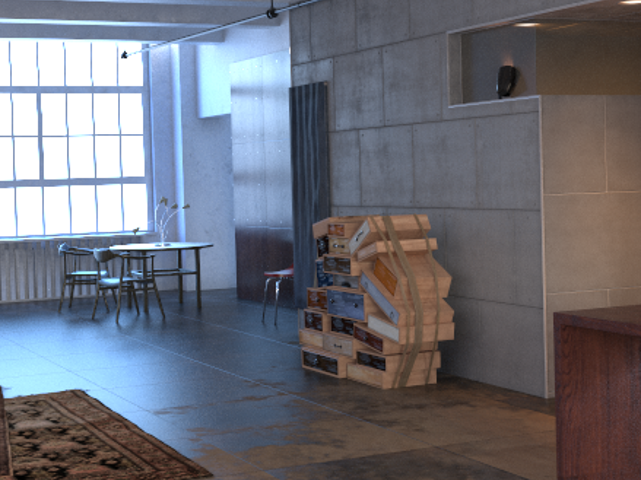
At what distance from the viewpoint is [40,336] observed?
45.4 feet

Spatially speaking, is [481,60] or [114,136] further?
[114,136]

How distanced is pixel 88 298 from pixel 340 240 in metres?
8.57

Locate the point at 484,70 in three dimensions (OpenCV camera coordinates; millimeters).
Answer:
(1253, -1298, 9852)

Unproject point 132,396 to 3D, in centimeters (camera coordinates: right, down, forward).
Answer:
(-142, 118, 982)

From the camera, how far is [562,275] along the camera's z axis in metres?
9.14

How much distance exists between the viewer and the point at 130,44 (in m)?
18.8

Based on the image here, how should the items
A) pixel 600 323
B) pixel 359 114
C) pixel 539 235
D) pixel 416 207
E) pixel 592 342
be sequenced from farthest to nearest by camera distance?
pixel 359 114, pixel 416 207, pixel 539 235, pixel 592 342, pixel 600 323

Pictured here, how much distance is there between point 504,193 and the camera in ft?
31.1

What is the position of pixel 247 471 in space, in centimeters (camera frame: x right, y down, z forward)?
(-40, 128, 717)

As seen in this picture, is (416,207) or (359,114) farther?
(359,114)

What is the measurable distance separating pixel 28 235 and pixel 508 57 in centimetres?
1045

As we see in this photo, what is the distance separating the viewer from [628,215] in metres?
9.36

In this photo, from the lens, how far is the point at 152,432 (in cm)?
838

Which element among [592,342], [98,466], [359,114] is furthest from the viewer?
[359,114]

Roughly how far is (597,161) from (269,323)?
5.93m

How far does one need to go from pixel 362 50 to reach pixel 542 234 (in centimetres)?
318

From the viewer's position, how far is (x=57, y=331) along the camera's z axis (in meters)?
14.2

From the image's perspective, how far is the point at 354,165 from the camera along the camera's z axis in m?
11.7

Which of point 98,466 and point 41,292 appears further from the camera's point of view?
point 41,292

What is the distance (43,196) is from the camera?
18.4 metres

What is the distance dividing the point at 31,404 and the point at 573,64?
15.2 feet

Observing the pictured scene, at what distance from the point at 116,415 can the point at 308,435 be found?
5.00 feet
